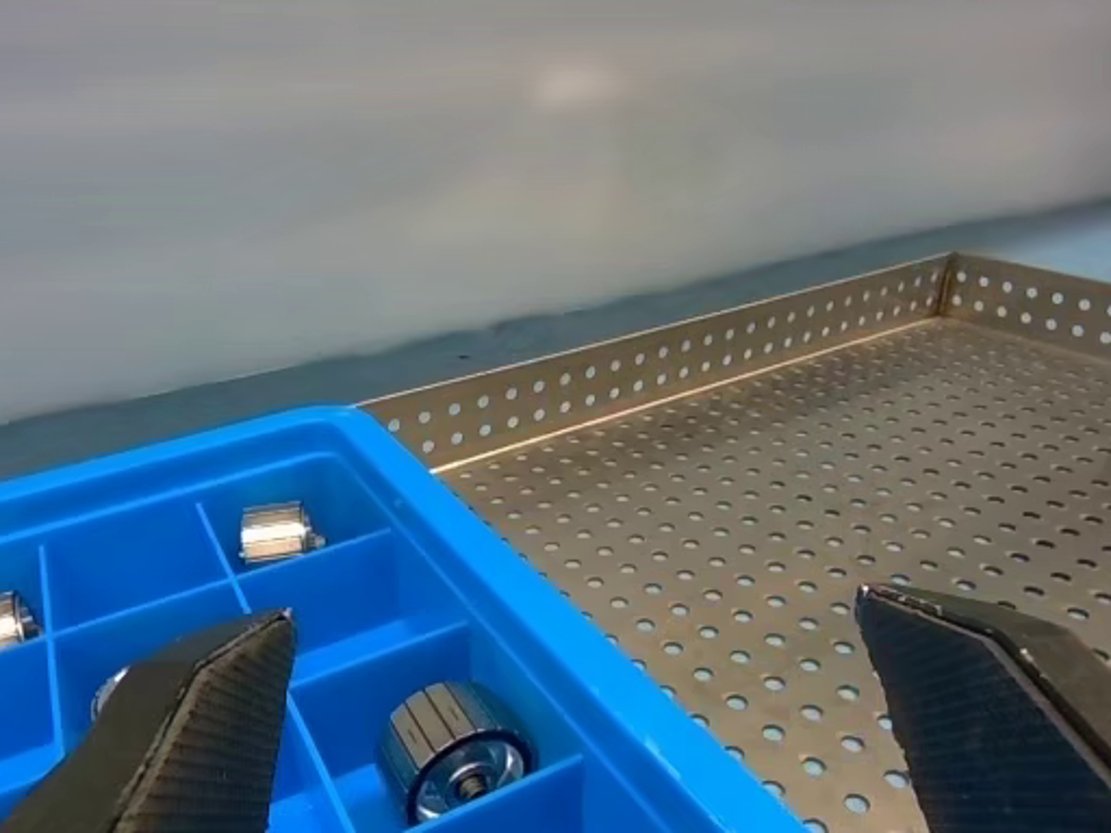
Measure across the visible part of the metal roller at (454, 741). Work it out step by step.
True span ≈ 3.4 cm
Opposite edges: (386, 776), (510, 714)
Span in pixels = √((510 - 386)² + (776 - 714)²) = 139 px
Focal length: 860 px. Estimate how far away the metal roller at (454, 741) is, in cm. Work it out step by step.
Depth = focal length · true span / span in pixels = 860 · 3.4 / 139 = 21.0 cm
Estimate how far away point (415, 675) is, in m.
0.230
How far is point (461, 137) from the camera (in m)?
0.494
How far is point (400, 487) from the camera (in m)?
0.256
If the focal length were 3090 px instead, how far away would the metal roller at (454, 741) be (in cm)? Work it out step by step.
Depth = focal length · true span / span in pixels = 3090 · 3.4 / 139 = 75.6 cm
